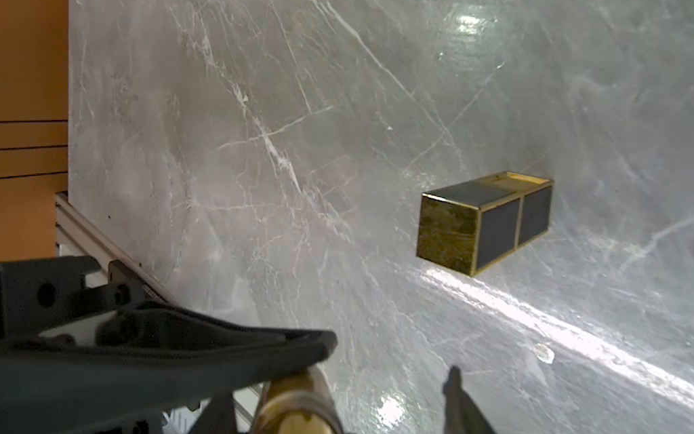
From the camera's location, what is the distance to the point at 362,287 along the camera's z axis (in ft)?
0.96

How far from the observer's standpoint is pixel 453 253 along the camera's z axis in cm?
16.0

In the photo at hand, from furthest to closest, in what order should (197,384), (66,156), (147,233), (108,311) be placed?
(66,156) > (147,233) > (108,311) > (197,384)

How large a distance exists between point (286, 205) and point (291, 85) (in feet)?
0.26

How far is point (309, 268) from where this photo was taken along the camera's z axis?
32.3 cm

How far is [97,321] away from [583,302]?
0.622 feet

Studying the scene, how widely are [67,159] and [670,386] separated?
0.69m

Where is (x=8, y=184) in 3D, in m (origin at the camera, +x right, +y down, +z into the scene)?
(-0.468, -0.044, 0.622)

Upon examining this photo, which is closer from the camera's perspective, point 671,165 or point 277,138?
point 671,165

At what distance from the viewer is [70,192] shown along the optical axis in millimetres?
636

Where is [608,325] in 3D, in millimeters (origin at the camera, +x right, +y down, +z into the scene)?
(110, 41, 201)

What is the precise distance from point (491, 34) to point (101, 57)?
481mm

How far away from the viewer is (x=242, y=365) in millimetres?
113

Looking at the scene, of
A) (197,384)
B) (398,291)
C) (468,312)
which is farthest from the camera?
(398,291)

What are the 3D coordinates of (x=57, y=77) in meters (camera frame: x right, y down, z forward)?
(-0.408, -0.184, 0.617)

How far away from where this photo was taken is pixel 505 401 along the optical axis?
239mm

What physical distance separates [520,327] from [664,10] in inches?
5.54

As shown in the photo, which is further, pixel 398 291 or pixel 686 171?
pixel 398 291

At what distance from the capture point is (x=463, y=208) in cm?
15.5

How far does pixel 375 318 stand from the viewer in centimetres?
28.9

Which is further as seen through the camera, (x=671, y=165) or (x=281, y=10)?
(x=281, y=10)

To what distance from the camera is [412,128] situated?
0.25m

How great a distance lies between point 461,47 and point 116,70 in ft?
1.38
